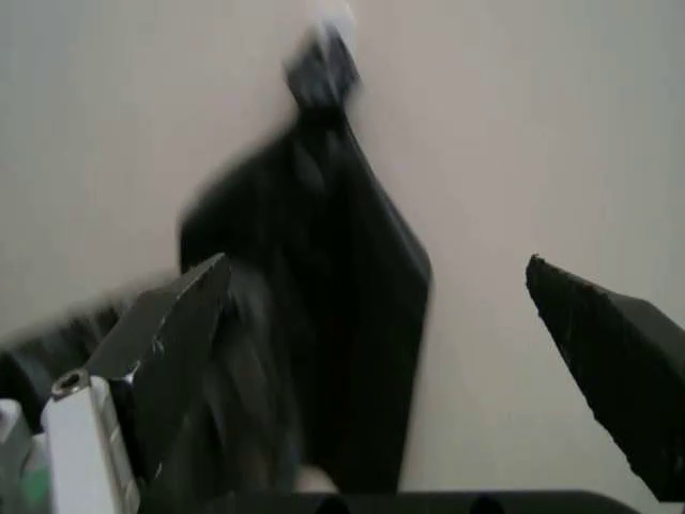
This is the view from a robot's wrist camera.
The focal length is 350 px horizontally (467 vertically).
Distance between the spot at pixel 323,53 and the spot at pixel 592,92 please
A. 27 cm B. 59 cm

A

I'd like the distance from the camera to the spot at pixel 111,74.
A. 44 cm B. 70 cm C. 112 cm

A

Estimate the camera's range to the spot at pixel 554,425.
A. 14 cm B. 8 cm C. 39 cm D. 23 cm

C

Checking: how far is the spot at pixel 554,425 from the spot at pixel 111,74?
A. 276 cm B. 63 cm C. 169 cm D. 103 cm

B

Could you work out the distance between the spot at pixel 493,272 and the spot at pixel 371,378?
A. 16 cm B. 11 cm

A

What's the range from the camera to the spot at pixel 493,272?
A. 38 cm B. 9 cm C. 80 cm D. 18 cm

A

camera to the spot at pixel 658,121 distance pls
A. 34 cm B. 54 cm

A

